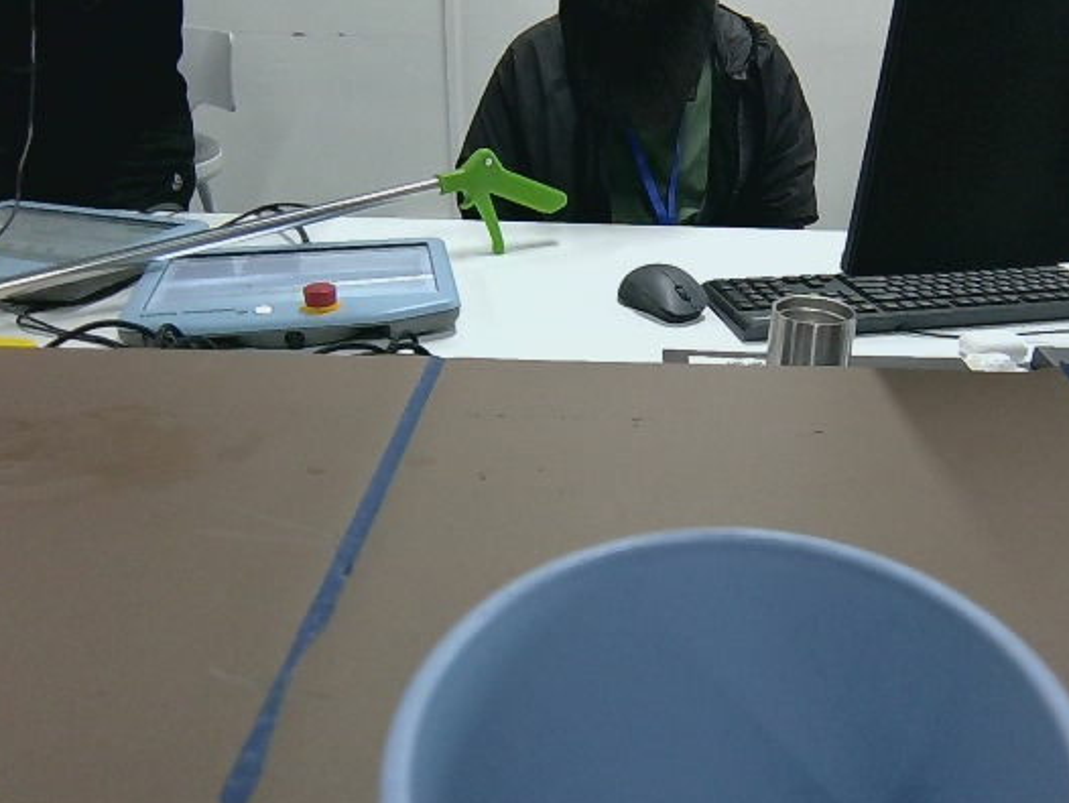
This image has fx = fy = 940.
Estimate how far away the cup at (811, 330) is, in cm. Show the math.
Real size: about 5.6 cm
Edges: (769, 330), (854, 330)
Size in pixels = 854 - 769 = 85 px
Distance = focal length * real size / size in pixels = 940 * 5.6 / 85 = 61.9 cm
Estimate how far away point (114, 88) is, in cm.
147.6
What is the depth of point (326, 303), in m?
0.840
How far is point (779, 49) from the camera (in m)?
1.420
